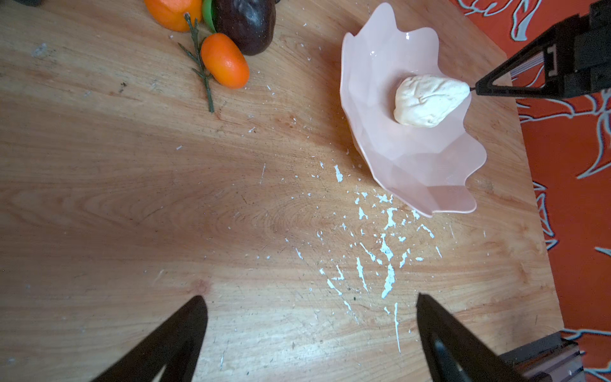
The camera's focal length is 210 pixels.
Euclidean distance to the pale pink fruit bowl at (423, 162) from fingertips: 294 mm
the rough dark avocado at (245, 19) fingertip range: 211 mm
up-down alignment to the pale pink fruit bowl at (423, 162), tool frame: down by 30 mm
